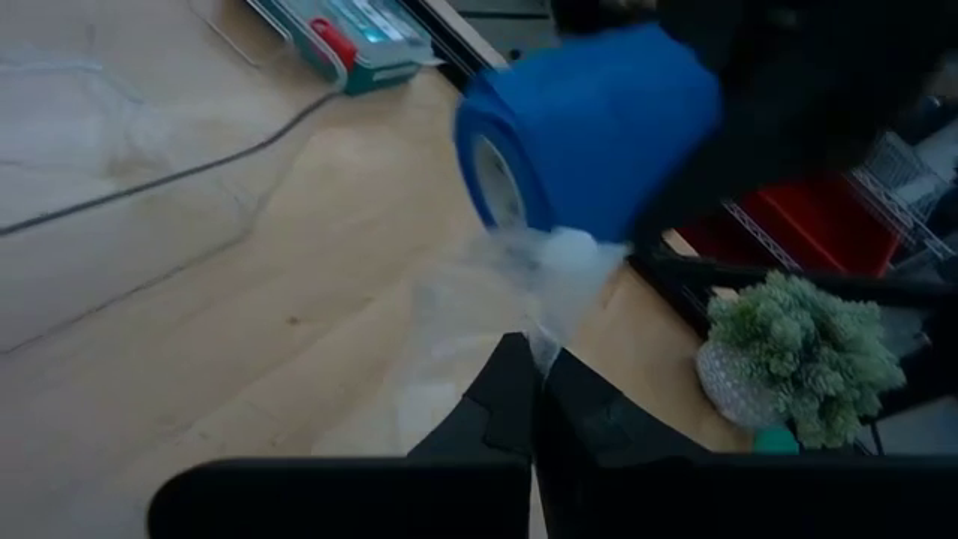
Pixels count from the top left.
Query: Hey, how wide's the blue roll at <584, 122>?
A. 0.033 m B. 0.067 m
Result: B
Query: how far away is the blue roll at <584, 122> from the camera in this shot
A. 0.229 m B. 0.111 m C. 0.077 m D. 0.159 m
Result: B
